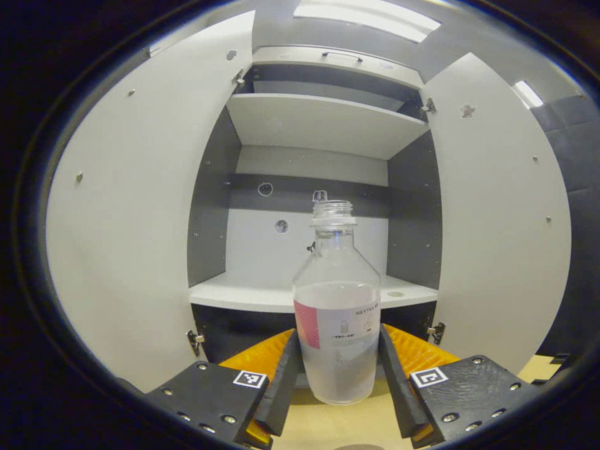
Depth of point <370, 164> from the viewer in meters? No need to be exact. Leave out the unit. 0.63
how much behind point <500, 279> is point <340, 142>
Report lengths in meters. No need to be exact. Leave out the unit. 0.38
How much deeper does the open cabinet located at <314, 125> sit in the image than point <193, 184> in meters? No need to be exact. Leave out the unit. 0.15
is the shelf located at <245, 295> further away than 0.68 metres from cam No.
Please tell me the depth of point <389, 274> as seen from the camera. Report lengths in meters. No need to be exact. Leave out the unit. 0.56
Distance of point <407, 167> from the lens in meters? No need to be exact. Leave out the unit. 0.49
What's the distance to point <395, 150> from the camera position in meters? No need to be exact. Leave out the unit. 0.55
